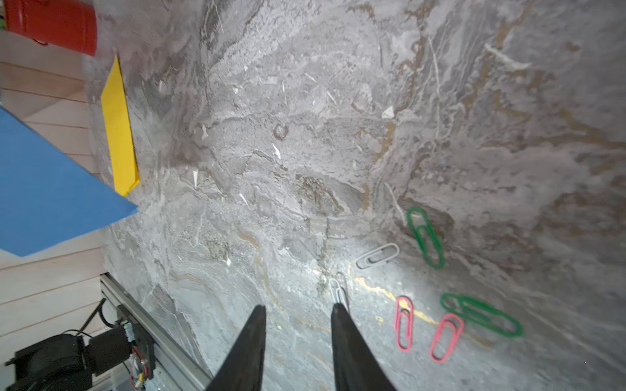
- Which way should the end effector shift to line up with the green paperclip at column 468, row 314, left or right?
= right
